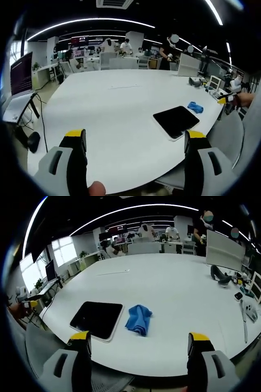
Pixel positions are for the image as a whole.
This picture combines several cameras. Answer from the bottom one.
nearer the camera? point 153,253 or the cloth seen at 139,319 the cloth seen at 139,319
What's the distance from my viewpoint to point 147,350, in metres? 0.196 metres
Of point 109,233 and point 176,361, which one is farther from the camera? point 109,233
